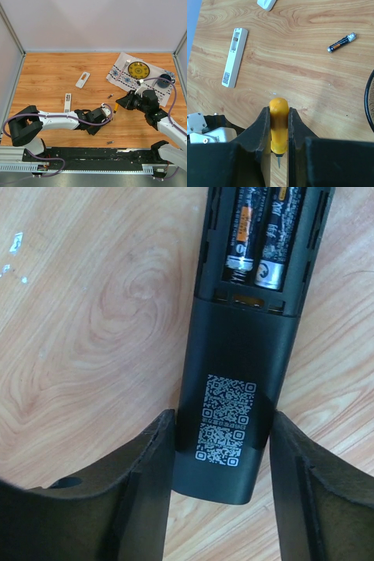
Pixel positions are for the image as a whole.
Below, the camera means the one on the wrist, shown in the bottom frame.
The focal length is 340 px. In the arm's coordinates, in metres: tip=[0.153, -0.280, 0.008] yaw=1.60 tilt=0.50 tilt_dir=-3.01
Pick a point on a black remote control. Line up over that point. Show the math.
Black remote control: at (234, 343)
Where the gripper would land: (223, 416)
Gap right in the picture: about 0.004 m
Gap up in the picture: about 0.038 m
Picture right, in the arm's axes = (cos(yaw), sin(yaw)) = (cos(1.60), sin(1.60)) = (-0.029, 1.000)
Picture up, in the arm's axes = (-sin(yaw), cos(yaw)) = (-1.000, -0.029)
Move = gap right * picture right + gap up * picture up = 0.004 * (-0.029, 1.000) + 0.038 * (-1.000, -0.029) = (-0.038, 0.003) m
Goal = tip + move = (0.153, -0.280) + (-0.038, 0.003) = (0.115, -0.277) m
Length of the move = sqrt((-0.038)^2 + 0.003^2) = 0.038 m
Lined up already (within 0.02 m)? 0.038 >= 0.02, so no
